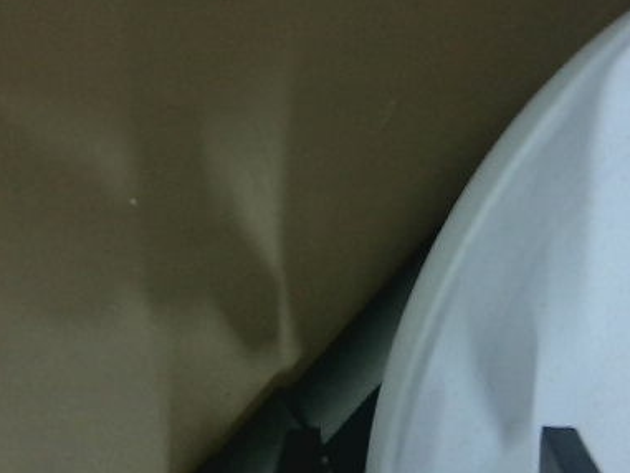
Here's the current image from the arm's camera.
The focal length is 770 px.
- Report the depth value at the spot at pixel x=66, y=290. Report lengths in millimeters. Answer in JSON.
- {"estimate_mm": 162}
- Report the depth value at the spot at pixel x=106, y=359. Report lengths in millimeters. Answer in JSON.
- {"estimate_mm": 172}
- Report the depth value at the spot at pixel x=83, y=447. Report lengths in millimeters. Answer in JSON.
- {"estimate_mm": 180}
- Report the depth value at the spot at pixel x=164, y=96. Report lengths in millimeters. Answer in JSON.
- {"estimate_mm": 150}
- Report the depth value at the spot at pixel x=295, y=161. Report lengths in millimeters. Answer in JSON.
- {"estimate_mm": 165}
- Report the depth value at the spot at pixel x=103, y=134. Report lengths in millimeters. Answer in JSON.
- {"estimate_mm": 150}
